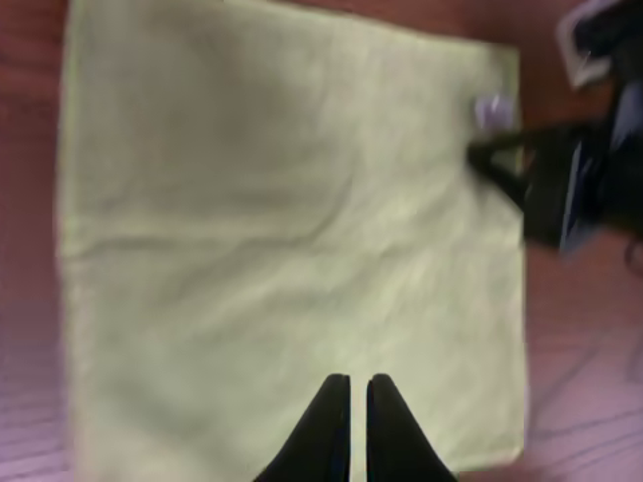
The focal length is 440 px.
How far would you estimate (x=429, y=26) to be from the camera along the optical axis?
321 millimetres

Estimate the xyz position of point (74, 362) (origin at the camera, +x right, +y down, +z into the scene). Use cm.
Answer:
(-11.5, 5.7, 21.2)

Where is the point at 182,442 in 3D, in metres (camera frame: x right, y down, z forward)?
(-0.070, 0.103, 0.227)

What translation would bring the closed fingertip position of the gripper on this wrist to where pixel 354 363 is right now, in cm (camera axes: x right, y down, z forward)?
(1.4, 4.2, 17.5)

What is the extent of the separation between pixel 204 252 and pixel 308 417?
0.590 ft

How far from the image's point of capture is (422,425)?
285 mm

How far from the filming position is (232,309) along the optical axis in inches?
9.58

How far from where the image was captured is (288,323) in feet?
0.838

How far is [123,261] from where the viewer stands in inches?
8.84

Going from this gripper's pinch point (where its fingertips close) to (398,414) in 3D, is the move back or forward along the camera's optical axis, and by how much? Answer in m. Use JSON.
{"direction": "back", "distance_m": 0.023}

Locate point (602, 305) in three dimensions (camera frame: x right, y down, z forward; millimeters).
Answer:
(256, 59, 375)

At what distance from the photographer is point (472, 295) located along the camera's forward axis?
314 mm

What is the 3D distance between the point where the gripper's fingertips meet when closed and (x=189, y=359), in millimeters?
159

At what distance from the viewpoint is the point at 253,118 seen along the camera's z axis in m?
0.259

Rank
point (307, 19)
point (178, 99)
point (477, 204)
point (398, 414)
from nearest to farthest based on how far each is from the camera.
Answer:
1. point (398, 414)
2. point (178, 99)
3. point (307, 19)
4. point (477, 204)

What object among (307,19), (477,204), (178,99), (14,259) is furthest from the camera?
(477,204)

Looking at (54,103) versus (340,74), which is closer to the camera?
(54,103)

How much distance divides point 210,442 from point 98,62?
0.204m

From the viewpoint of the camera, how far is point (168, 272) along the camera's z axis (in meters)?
0.232

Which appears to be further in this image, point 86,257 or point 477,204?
point 477,204

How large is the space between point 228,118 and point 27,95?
93 mm

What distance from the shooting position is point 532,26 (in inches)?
14.64

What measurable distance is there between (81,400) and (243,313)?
84 mm

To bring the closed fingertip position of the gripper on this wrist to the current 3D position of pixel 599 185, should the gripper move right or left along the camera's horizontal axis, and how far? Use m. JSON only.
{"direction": "right", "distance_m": 0.146}

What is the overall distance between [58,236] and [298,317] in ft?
0.419

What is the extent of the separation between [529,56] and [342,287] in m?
0.272

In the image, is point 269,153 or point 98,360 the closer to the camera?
point 98,360
